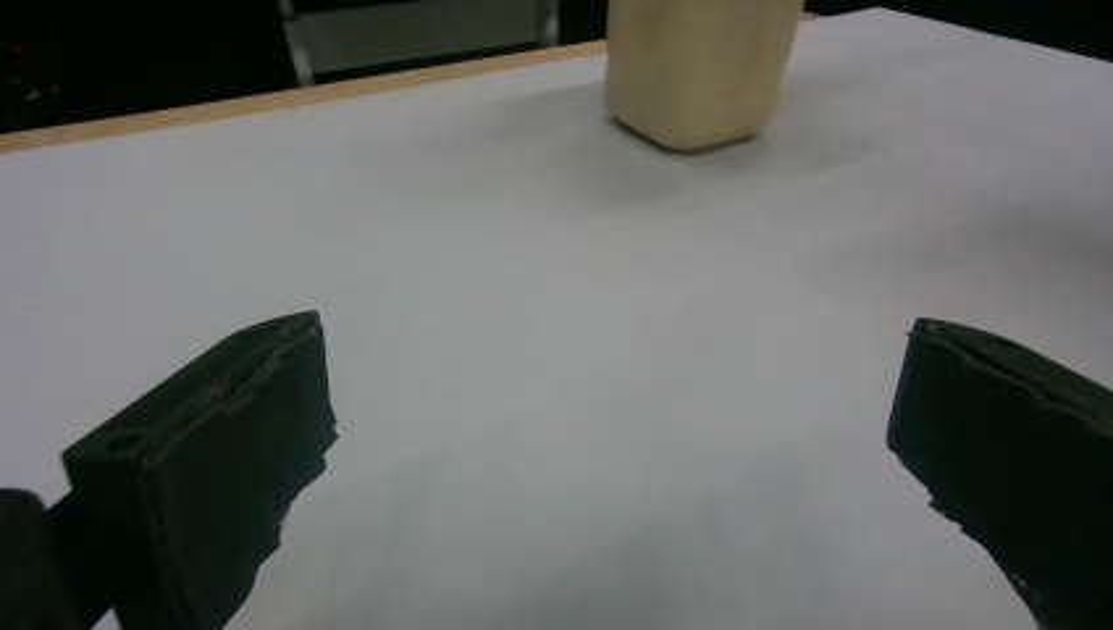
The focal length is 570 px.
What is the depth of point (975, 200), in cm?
28.4
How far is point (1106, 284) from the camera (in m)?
0.23
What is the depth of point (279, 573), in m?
0.14
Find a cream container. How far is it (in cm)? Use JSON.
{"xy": [702, 64], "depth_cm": 28.3}
